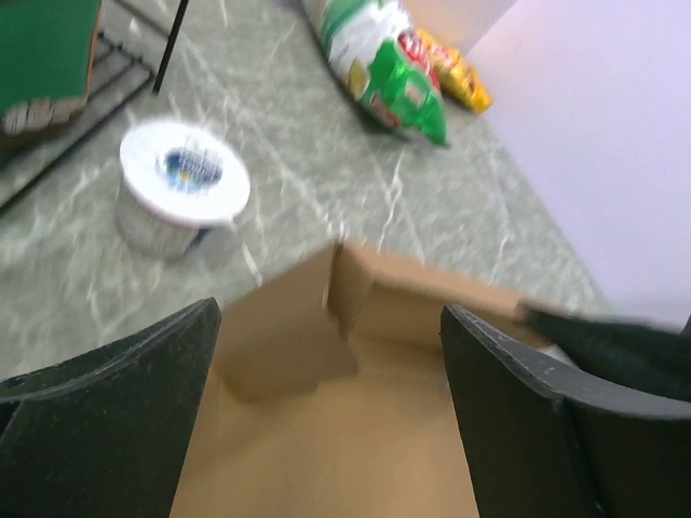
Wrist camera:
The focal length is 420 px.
Seen from the wrist camera, the yogurt cup near (186, 182) is offset from the fingertips by 8.4cm to the left.
The paper box near (327, 420) is located 16.5cm from the end effector's fingertips.
The approach-axis offset between the TCP and the green chip bag near (373, 48) is 37.7cm.
To reach the green chip bag near (373, 48), the hand has to go right.
The range from the camera to the yogurt cup near (186, 182) is 23.6cm.
